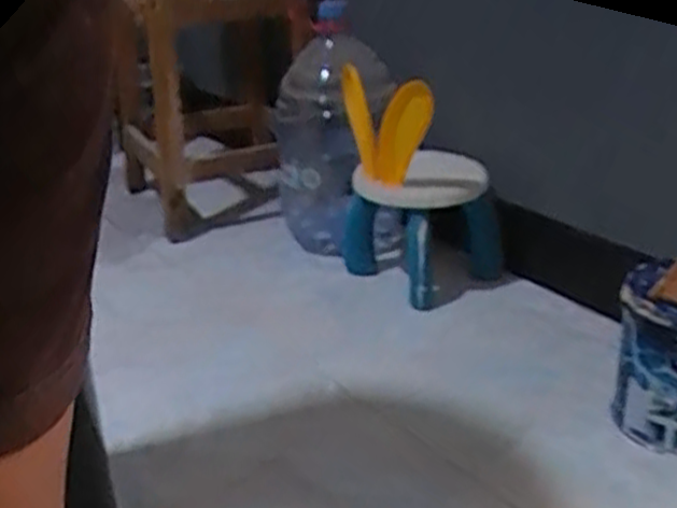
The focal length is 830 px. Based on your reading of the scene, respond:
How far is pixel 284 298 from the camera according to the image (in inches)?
65.09

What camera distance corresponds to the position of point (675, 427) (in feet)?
3.39

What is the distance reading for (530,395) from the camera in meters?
1.26

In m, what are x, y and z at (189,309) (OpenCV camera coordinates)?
(-0.303, 0.113, 1.697)

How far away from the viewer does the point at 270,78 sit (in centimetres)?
184.5

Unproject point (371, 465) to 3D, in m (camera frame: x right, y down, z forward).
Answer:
(0.044, 0.278, 1.090)

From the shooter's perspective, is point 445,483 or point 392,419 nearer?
point 445,483

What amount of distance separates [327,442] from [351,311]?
1.387ft

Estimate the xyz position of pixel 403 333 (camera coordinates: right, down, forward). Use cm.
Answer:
(11.3, 13.8, 144.8)

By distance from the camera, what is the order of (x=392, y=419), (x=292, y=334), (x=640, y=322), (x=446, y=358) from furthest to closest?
(x=292, y=334)
(x=446, y=358)
(x=392, y=419)
(x=640, y=322)

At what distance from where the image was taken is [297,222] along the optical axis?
1743mm

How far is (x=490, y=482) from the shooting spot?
1031 millimetres

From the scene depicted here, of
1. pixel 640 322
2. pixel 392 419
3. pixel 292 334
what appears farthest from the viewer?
pixel 292 334

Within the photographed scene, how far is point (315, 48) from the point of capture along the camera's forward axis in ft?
5.25

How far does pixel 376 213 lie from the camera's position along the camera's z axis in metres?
1.57

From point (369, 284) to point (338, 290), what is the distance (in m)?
0.07

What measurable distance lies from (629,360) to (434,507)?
327mm

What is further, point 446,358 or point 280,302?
point 280,302

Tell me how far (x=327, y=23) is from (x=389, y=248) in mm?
440

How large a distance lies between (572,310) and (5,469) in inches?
49.11

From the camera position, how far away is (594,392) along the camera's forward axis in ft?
3.99

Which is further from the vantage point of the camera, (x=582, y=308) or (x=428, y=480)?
(x=582, y=308)

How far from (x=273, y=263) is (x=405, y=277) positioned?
0.36 meters
